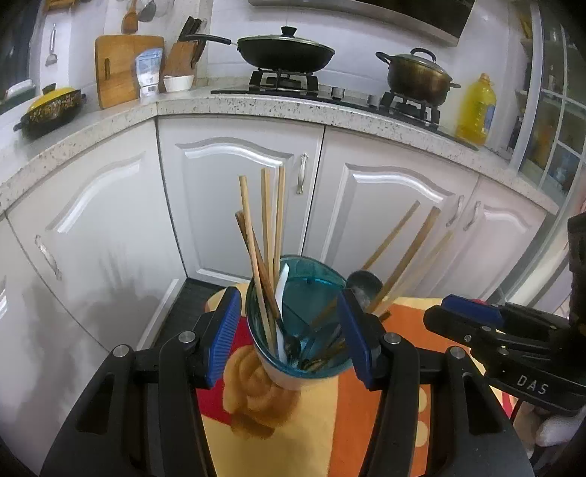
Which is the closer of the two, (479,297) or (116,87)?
(116,87)

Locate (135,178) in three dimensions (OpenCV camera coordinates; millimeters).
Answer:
(-407, -157, 485)

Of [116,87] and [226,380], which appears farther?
[116,87]

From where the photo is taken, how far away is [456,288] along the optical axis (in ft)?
2.425

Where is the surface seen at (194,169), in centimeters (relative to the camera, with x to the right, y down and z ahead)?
(-27.4, -19.2, 58.9)

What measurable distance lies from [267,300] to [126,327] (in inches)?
22.74

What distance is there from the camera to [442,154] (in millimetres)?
439

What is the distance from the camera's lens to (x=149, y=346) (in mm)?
629

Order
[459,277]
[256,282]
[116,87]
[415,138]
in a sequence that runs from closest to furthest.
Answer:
[256,282], [415,138], [116,87], [459,277]

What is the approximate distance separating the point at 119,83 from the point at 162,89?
0.178 m

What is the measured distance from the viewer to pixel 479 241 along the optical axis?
0.592m

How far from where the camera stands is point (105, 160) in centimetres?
36.0

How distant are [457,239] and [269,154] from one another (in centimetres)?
62.1

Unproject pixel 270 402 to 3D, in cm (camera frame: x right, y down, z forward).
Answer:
(-2.8, 20.5, 23.7)

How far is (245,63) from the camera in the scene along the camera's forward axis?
83.3cm

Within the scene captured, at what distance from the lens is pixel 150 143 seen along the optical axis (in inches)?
19.96

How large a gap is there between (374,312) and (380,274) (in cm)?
58.4

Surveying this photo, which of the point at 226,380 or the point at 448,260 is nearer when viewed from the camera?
the point at 226,380

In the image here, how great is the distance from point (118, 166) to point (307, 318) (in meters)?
0.519

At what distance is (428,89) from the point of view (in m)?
0.534

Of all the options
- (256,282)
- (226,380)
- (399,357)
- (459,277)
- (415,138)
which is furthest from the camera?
(459,277)

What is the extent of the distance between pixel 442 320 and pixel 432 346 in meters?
0.265

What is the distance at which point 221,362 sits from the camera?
7.8 centimetres
